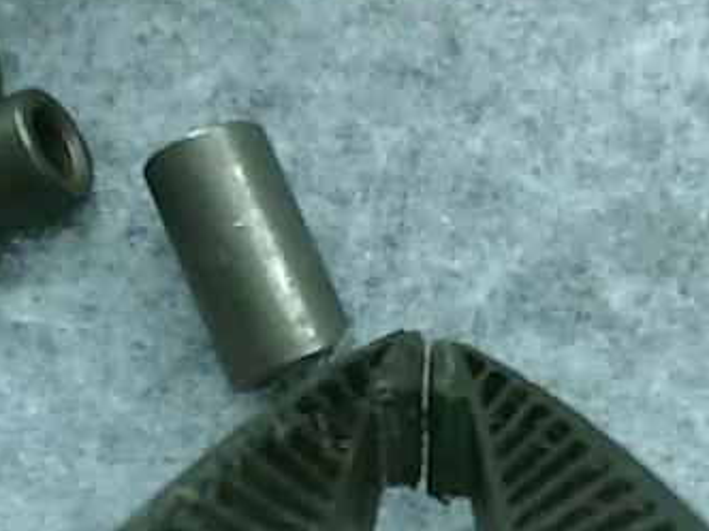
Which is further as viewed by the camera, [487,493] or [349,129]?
[349,129]

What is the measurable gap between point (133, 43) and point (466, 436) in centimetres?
8.2

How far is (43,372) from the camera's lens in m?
0.15

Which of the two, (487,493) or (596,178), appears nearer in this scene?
(487,493)

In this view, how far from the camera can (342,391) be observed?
4.54 inches

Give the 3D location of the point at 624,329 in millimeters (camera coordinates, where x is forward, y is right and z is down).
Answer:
(132, 38, 9)

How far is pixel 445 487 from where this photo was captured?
0.386 ft

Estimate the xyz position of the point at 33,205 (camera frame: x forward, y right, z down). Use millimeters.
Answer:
(143, -44, -9)

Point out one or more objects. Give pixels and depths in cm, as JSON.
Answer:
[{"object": "lone sleeve", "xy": [242, 254], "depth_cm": 13.3}]

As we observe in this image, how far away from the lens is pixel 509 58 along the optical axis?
0.14 m

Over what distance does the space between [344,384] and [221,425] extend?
0.120ft

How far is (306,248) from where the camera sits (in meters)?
0.14

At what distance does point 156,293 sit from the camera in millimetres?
149

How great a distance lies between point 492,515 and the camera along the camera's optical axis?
0.10m

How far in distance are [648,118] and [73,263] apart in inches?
3.46

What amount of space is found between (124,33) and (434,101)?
0.164ft

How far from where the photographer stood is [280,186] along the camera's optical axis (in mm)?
138

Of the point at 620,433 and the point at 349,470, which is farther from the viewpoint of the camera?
the point at 620,433
